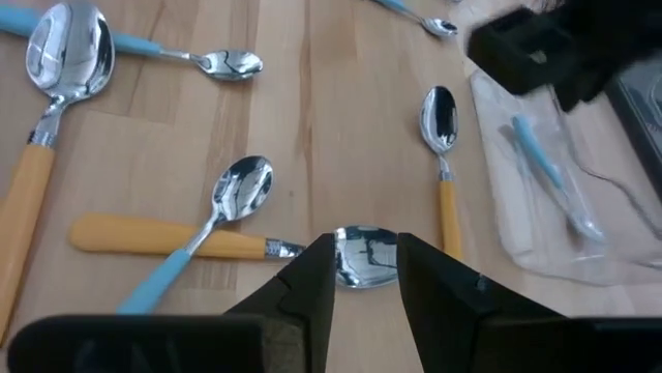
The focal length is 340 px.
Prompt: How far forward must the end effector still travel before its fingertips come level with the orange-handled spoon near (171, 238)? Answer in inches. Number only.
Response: 2.4

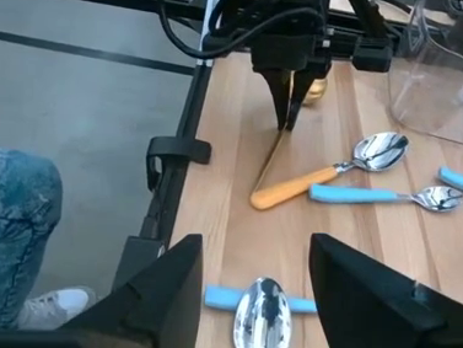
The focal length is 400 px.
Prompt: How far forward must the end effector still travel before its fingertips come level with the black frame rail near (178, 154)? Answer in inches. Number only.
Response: 10.7

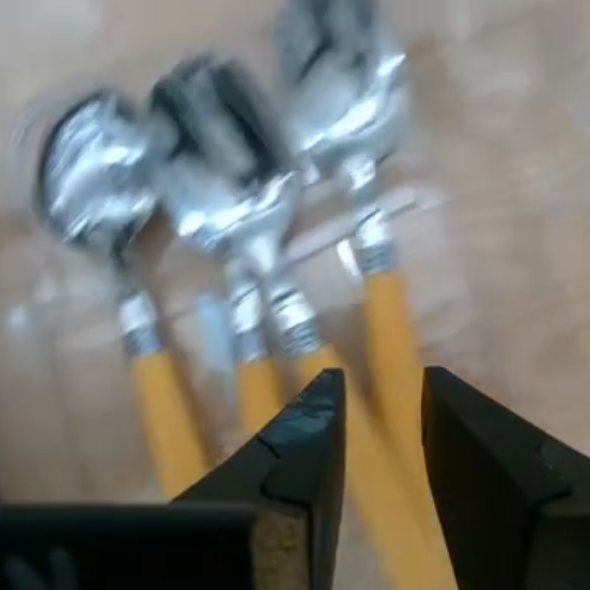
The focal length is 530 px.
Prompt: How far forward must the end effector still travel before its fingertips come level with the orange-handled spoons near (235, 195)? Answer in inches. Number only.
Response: 3.4

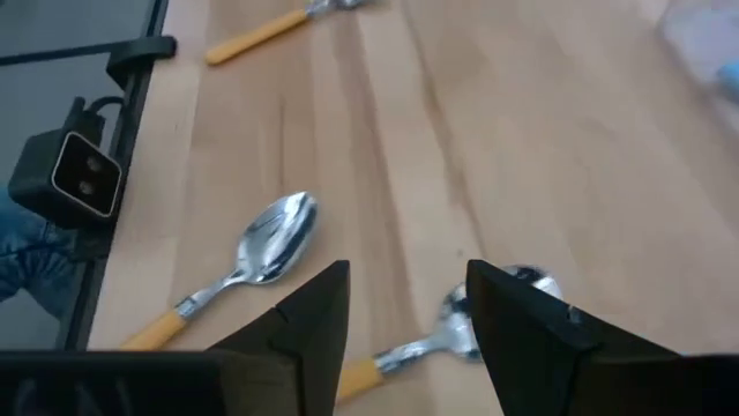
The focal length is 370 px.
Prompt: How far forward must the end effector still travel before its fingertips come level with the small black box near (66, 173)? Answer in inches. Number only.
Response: 4.1

